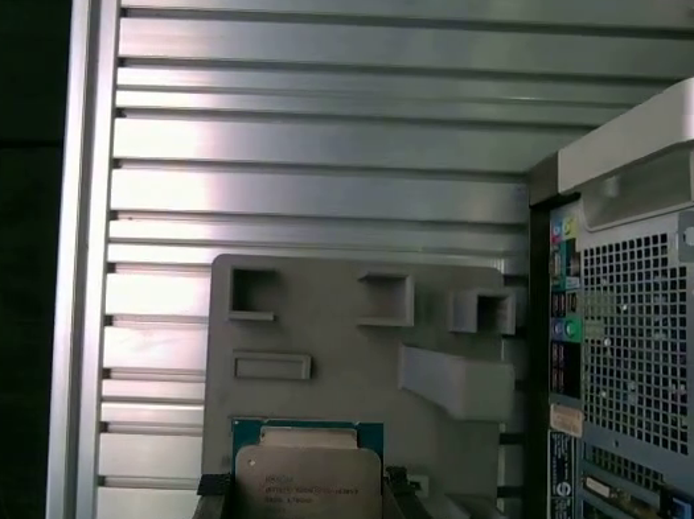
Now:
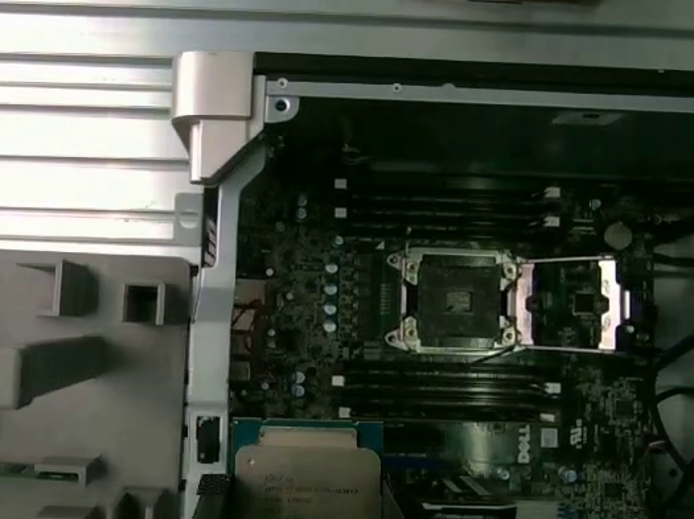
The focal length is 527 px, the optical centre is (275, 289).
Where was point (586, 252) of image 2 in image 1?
out of view
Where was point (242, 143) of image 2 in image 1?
out of view
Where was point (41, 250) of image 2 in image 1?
[352, 260]
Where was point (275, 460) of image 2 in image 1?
moved
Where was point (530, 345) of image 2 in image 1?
out of view
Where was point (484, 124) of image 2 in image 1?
out of view
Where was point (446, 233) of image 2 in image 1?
out of view
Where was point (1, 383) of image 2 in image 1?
[498, 396]
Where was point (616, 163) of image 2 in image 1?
out of view
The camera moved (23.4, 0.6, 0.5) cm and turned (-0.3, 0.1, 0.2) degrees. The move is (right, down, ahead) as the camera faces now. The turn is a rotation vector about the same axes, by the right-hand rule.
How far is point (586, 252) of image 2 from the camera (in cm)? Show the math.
Match in image 1: out of view, so can't triangulate
Depth by eye ≈ 37.5 cm
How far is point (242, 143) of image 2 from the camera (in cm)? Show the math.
Match in image 1: out of view, so can't triangulate
Depth by eye ≈ 22.8 cm
